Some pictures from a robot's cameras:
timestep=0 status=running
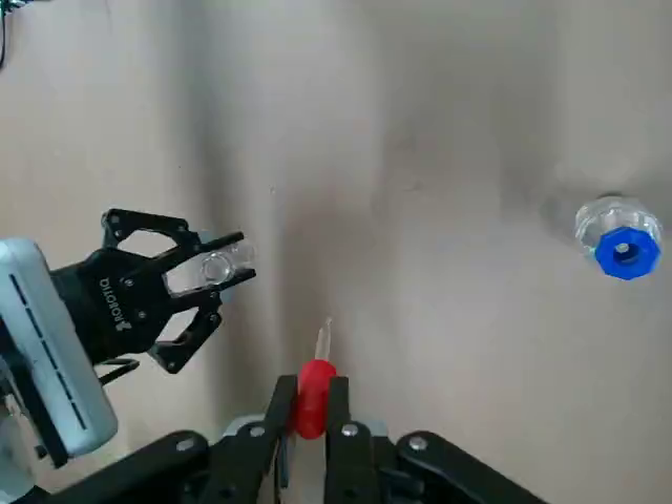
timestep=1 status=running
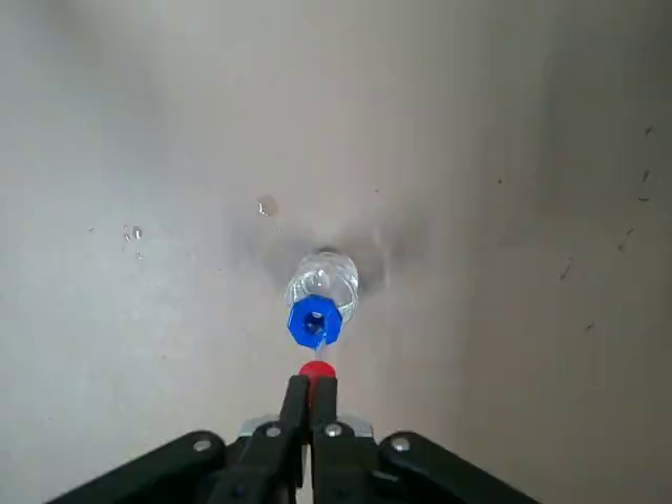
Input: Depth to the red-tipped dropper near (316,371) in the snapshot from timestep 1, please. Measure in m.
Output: Approximately 0.156 m.
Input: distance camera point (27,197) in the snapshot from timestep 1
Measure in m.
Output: 0.372 m from the camera.
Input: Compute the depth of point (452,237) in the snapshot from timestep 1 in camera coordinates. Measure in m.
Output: Around 0.352 m.
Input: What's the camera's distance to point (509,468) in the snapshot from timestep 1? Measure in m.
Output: Approximately 0.396 m.
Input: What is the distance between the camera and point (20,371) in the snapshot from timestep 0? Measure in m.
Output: It's 0.217 m away.
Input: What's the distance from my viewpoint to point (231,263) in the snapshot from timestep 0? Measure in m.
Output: Around 0.339 m.
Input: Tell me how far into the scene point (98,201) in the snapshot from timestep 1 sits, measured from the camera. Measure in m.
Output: About 0.368 m.
